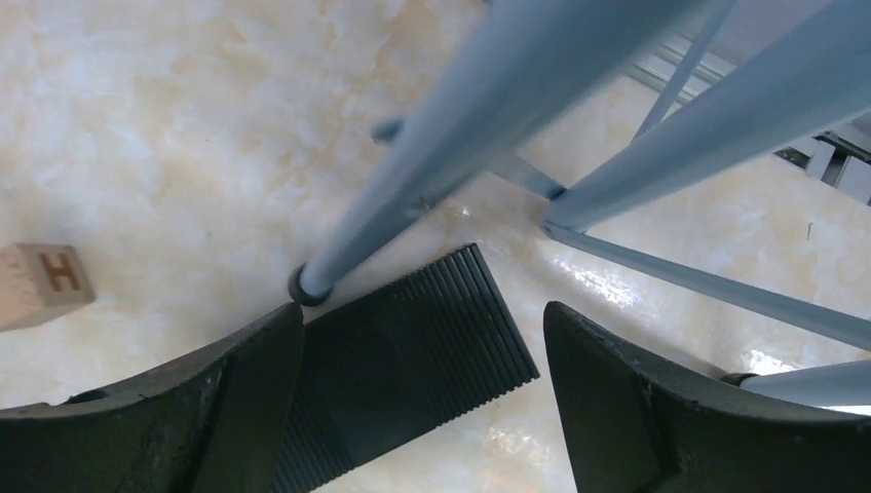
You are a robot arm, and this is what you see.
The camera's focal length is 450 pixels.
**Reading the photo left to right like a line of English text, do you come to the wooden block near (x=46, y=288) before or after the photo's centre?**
Before.

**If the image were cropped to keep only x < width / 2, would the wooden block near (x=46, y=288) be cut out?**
No.

